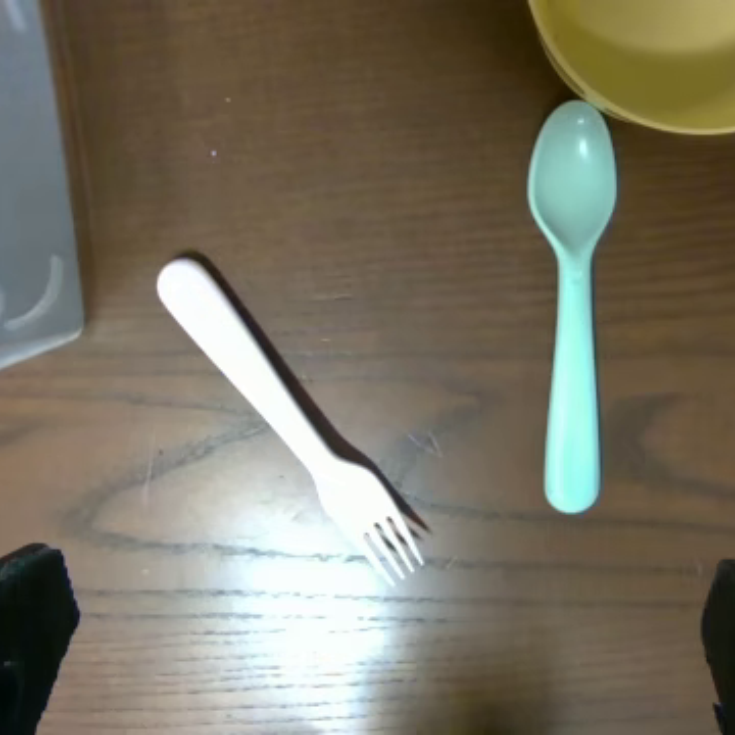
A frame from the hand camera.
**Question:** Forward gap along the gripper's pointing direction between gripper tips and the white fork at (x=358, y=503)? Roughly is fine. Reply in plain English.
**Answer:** 159mm ahead.

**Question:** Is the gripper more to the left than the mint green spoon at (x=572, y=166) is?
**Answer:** yep

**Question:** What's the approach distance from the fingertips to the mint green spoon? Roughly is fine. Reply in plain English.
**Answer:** About 186mm along the axis.

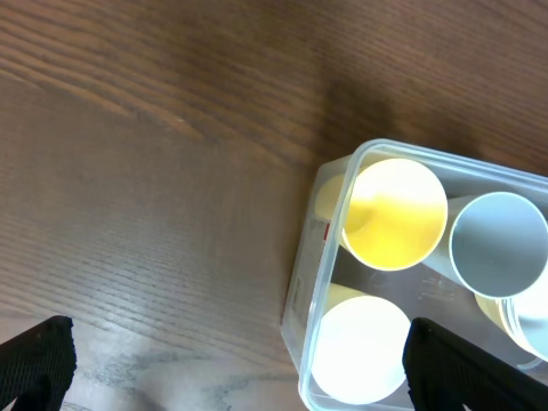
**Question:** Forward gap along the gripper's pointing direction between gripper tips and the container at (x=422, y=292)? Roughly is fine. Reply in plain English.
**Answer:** 209mm ahead.

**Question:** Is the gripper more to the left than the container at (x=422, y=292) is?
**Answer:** yep

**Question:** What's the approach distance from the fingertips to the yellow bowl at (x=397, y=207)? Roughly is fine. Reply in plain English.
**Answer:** About 192mm along the axis.

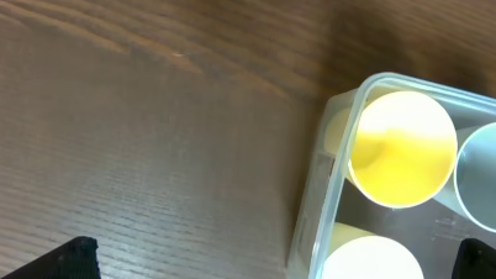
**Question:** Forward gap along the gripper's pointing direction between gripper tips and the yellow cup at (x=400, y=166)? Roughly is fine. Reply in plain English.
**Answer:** 194mm ahead.

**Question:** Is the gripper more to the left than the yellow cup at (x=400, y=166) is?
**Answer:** yep

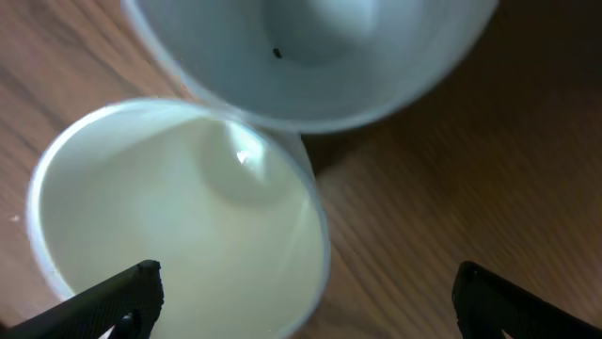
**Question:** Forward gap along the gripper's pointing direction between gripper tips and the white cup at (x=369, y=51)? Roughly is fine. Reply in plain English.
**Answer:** 73mm ahead.

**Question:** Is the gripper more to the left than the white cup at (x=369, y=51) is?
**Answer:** yep

